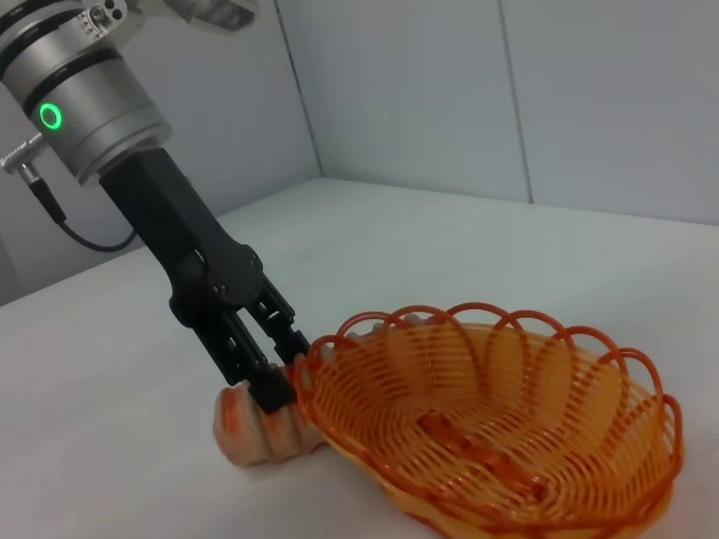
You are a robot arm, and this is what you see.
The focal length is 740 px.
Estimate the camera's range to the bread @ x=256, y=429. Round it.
Approximately 39 cm.

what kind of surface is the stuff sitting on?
It's all on a plain white tabletop.

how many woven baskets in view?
Just one

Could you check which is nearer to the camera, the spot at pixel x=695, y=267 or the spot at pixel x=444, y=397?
The spot at pixel x=444, y=397.

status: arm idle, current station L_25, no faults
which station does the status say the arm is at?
L_25

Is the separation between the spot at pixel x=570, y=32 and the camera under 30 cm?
No.

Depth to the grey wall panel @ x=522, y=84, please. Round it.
Approximately 65 cm.

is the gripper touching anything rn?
Yes, its black fingers are on a tan, bread-like object behind the basket.

